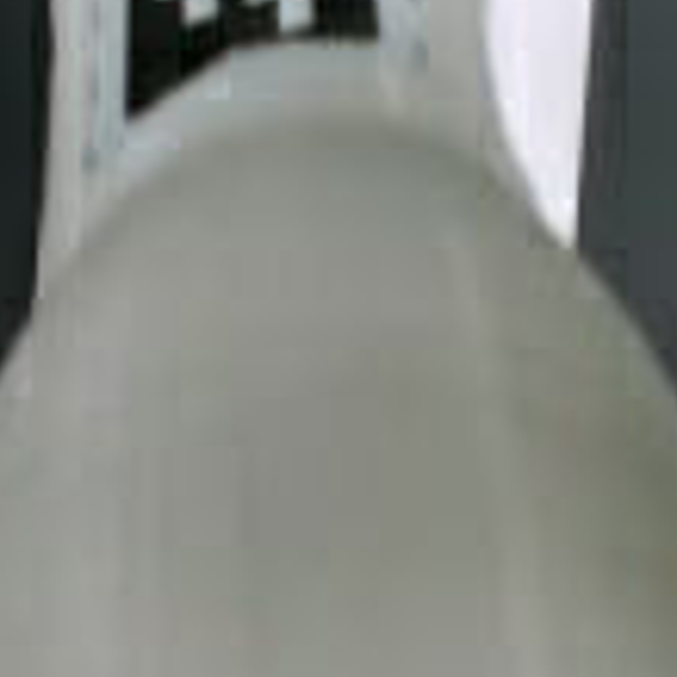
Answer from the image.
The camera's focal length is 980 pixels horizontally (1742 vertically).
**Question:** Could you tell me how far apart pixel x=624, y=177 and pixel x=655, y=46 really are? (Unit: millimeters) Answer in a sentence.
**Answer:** The vector from pixel x=624, y=177 to pixel x=655, y=46 has a length of 19 mm.

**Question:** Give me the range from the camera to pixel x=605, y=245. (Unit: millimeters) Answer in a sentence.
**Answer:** The camera is separated from pixel x=605, y=245 by 234 mm.

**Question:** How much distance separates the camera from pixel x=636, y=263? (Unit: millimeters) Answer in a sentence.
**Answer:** Seen from the camera, pixel x=636, y=263 lies at a depth of 236 mm.

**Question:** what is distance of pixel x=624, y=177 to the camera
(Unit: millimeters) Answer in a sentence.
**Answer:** Pixel x=624, y=177 is at a depth of 234 mm.

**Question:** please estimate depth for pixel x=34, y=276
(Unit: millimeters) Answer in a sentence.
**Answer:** Pixel x=34, y=276 lies at roughly 211 mm from the camera.

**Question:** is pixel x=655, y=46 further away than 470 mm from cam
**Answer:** No.

